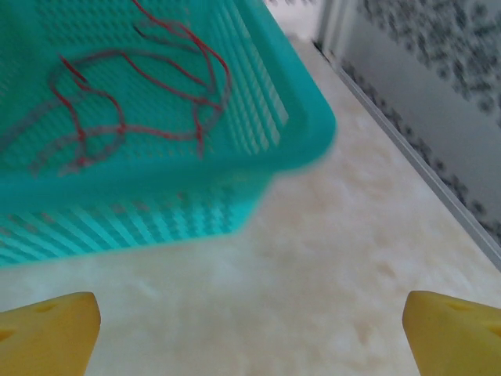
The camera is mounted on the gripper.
> Can you see the cut-off basket?
yes
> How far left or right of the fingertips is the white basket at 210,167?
I don't see the white basket anywhere in the frame.
